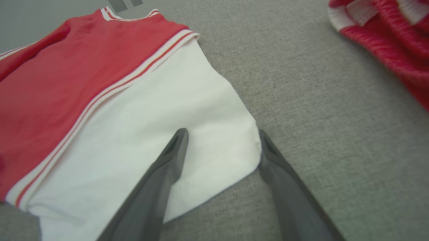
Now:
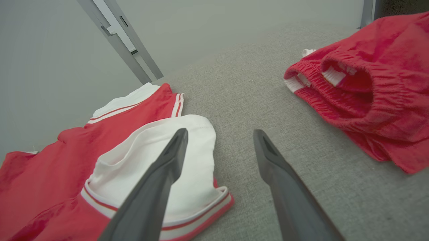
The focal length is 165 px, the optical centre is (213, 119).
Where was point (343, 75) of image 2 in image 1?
[428, 8]
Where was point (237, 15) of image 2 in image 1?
out of view
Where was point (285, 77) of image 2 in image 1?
[331, 3]
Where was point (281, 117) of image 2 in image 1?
[318, 64]
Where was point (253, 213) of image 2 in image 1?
[268, 204]
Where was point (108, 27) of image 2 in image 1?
out of view
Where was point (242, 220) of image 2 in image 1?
[249, 213]
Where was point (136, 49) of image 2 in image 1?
out of view
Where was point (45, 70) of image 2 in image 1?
out of view
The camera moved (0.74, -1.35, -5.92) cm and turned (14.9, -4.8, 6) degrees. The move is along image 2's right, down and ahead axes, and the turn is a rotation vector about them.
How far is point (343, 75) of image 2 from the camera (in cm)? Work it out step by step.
Match in image 1: (428, 8)
Lens distortion: too large to triangulate
Depth ≈ 15.0 cm
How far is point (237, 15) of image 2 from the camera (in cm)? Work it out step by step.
Match in image 1: out of view, so can't triangulate
Depth ≈ 60.3 cm
